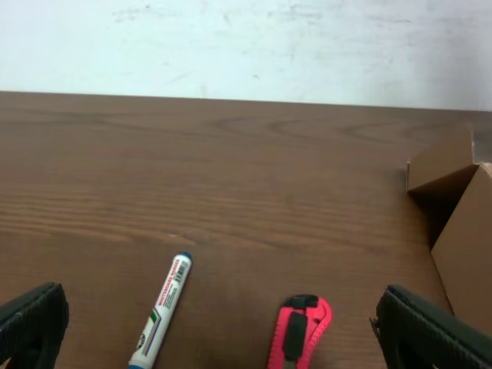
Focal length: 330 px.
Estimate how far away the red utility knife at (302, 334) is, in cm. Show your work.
True span ~ 3.1 cm
Opposite edges: (276, 328), (319, 339)
Span in the image = sqrt((319 - 276)**2 + (339 - 328)**2) = 44 px
Depth = focal length * true span / span in the image = 330 * 3.1 / 44 = 23.2 cm
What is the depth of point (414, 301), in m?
0.082
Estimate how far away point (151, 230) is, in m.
0.329
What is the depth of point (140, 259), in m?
0.298
